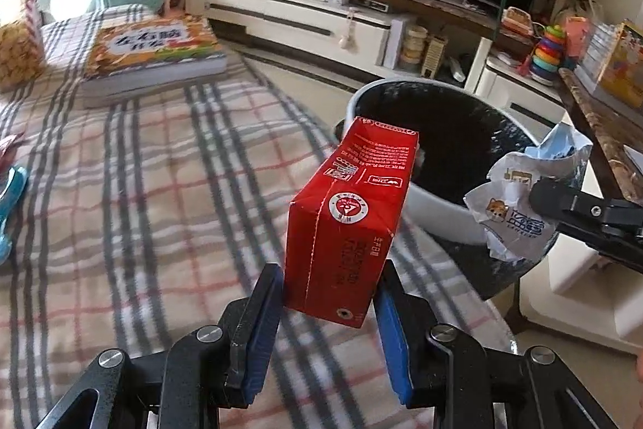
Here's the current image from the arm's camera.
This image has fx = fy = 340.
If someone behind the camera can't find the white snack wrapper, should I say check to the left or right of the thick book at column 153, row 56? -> Right
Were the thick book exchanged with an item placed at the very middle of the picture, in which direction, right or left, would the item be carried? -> Left
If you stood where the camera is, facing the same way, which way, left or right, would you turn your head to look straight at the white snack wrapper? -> Right
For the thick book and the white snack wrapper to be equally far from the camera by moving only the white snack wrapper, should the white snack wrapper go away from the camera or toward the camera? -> Away from the camera
